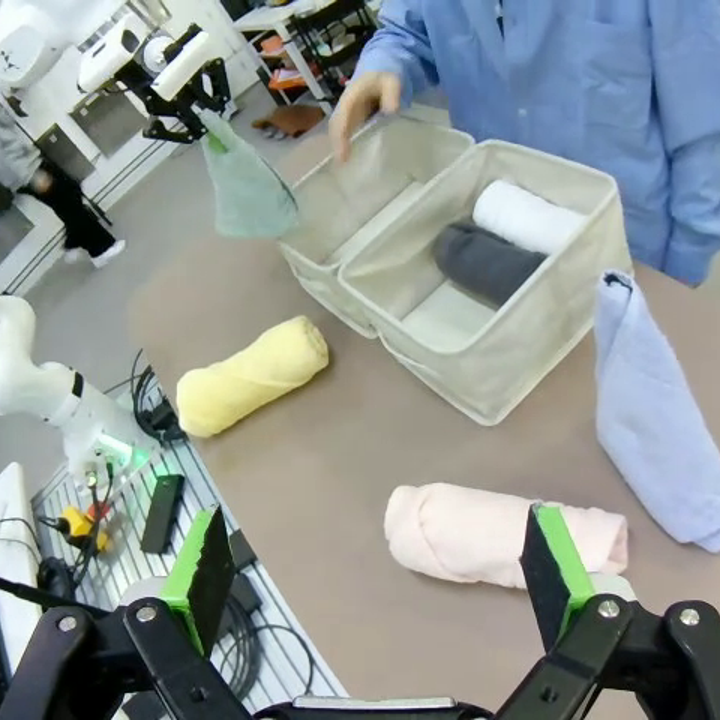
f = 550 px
Operator: Should a gripper that must stay clear of the yellow roll near (x=248, y=377) avoid moving right from the white roll near (x=528, y=215), as seen by the camera?
1. no 2. yes
Robot: 1
Operator: If the true camera distance of the yellow roll near (x=248, y=377) were mistakenly recorded as the distance of the pink roll near (x=500, y=531), would the recorded value for the pink roll near (x=500, y=531) be too high or too low?
1. too low 2. too high
Robot: 2
Operator: If the picture were flipped upside down, would the pink roll near (x=500, y=531) be below the yellow roll near (x=248, y=377)?
1. yes 2. no
Robot: 2
Operator: Suppose the photo fades out column by column, beginning on the left. Is the pink roll near (x=500, y=531) gone before the middle of the picture?
1. no 2. yes
Robot: 1
Operator: Which of the image's two halves, left or right, should you print if you want the dark grey roll near (x=483, y=260) out of the print?
1. right 2. left
Robot: 2
Operator: Which is horizontally closer to the left edge of the image, the dark grey roll near (x=483, y=260) or the yellow roll near (x=248, y=377)?
1. the yellow roll 2. the dark grey roll
Robot: 1
